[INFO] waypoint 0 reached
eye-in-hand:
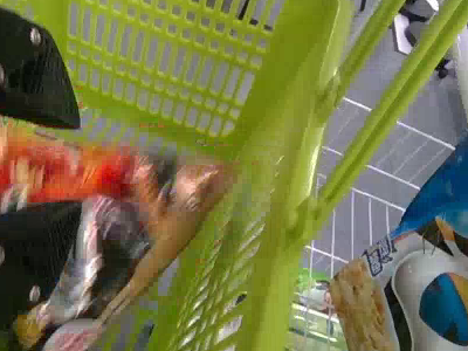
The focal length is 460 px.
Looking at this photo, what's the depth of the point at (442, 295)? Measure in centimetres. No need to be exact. Approximately 36 cm.
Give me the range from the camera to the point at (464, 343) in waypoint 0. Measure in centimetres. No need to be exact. About 33 cm.
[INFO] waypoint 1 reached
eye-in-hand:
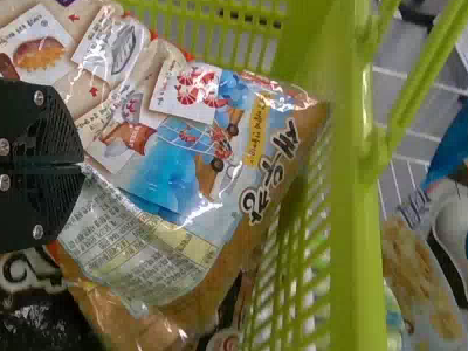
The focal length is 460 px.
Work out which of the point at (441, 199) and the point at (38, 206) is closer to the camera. Should be the point at (38, 206).
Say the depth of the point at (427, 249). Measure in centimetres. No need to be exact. I'd estimate 40 cm.
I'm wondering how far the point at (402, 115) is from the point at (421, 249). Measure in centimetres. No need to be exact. Roughly 30 cm.
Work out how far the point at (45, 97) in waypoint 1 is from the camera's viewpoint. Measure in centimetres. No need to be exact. That's 15 cm.
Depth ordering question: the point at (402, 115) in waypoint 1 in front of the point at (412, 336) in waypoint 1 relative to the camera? Yep.
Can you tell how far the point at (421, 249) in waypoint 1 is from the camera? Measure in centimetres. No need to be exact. Roughly 41 cm from the viewpoint.
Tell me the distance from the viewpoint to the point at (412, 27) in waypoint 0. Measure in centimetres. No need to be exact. The depth is 245 cm.
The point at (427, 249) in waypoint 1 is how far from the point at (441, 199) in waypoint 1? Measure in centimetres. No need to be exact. 5 cm
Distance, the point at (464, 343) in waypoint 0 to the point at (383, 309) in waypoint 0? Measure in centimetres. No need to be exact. The distance is about 8 cm.
